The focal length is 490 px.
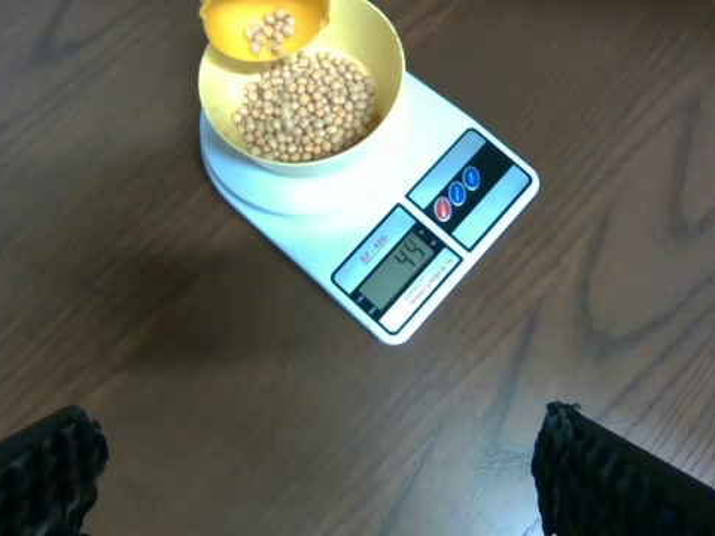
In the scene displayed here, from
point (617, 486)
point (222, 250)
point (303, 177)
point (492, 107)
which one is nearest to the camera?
point (617, 486)

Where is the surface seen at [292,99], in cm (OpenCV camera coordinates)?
(-4.2, -10.9, 30.9)

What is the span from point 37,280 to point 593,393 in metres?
0.384

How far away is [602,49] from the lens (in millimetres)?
370

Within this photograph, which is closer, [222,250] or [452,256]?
[452,256]

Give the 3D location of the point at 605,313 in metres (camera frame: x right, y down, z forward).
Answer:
(0.158, 0.029, 0.319)

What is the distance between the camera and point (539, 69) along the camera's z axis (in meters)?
0.367

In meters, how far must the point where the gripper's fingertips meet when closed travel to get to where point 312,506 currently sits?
0.227

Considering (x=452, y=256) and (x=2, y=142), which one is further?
(x=2, y=142)

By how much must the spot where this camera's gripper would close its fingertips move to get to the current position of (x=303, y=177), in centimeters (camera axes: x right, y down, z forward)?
(-2.5, -8.9, 19.8)

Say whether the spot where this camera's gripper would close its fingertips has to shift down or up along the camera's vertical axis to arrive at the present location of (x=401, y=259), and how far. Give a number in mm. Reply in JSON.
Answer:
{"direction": "up", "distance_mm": 39}

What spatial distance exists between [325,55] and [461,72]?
0.359 feet

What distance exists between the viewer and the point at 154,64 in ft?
1.243

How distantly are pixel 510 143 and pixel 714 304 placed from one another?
0.540 ft

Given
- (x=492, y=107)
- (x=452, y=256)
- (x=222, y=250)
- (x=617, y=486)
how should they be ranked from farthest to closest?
(x=492, y=107), (x=222, y=250), (x=452, y=256), (x=617, y=486)

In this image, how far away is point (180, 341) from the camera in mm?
320

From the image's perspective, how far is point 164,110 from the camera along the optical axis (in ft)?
1.205

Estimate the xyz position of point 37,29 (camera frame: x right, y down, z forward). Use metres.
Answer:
(-0.274, -0.205, 0.392)

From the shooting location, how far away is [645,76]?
0.363m

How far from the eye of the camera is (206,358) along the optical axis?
31.7cm

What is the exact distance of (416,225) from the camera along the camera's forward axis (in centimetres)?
31.7

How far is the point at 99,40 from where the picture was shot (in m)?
0.387

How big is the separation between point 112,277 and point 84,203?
6.5 cm

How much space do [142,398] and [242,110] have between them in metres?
0.200

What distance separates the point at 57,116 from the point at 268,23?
213mm

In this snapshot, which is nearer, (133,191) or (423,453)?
(423,453)

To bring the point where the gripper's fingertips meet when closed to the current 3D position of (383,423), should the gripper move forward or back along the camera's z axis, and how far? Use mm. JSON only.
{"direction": "forward", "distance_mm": 209}
